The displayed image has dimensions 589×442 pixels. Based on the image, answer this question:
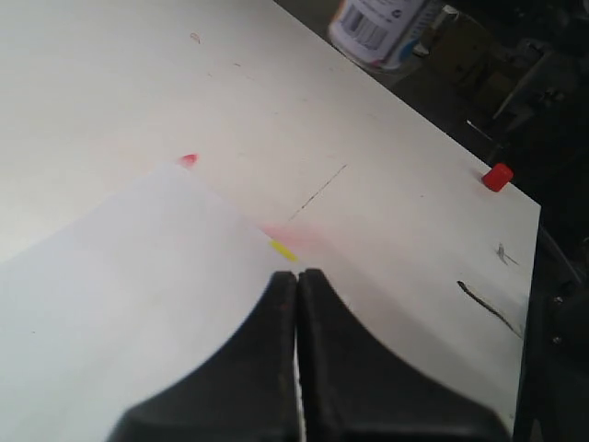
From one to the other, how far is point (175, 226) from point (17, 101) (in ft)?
0.621

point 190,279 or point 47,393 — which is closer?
point 47,393

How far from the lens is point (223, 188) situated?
0.466 metres

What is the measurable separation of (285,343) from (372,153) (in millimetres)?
592

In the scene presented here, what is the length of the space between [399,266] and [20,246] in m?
0.366

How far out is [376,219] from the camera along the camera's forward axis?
550 millimetres

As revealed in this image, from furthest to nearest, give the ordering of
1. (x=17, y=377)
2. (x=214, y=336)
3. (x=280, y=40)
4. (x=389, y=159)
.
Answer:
(x=280, y=40), (x=389, y=159), (x=214, y=336), (x=17, y=377)

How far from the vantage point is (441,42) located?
138.08 inches

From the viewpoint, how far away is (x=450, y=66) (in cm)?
352.8

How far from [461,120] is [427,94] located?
11.51 inches

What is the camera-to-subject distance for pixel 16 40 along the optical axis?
477 mm

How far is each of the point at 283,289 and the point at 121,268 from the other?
0.283 m

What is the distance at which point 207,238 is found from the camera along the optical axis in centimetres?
40.9

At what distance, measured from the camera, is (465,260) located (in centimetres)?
57.7

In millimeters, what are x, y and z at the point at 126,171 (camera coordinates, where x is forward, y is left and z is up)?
(424, 155, 27)

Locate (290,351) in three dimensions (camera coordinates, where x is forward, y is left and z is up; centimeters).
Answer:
(7.8, 0.0, -2.6)

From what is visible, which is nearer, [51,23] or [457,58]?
[51,23]

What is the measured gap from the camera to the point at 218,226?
423mm

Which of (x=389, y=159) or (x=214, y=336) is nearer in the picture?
(x=214, y=336)

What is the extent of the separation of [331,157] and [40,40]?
359 mm

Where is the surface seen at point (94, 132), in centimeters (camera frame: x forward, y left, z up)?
(43.9, 19.1, 6.6)

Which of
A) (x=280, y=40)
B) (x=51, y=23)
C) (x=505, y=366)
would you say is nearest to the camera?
(x=505, y=366)

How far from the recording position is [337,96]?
2.373 ft
